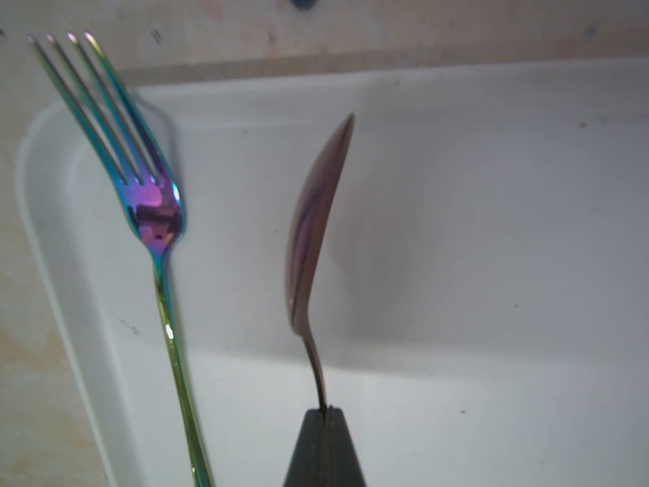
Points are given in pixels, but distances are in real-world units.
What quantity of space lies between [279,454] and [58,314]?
0.363ft

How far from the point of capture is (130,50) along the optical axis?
0.09m

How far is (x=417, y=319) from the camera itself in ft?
0.33

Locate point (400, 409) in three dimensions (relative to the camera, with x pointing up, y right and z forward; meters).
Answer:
(-0.065, 0.032, 0.113)

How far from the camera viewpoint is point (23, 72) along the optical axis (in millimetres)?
92

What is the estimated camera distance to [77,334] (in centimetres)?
11.8

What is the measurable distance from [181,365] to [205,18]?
0.393ft

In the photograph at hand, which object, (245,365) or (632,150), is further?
(245,365)

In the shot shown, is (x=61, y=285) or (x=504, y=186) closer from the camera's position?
(x=504, y=186)

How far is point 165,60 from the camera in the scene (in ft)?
0.29

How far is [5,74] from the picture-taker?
92 mm

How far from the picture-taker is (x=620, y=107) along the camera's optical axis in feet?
0.26

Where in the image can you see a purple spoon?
(314, 235)

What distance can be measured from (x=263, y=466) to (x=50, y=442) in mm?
113

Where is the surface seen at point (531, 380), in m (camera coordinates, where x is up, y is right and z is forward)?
(-0.050, 0.081, 0.103)

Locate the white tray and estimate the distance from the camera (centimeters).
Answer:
(491, 252), 9.2 centimeters

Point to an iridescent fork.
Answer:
(154, 211)

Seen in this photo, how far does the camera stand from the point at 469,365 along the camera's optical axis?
0.344ft

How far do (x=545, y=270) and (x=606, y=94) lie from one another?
5.1 centimetres
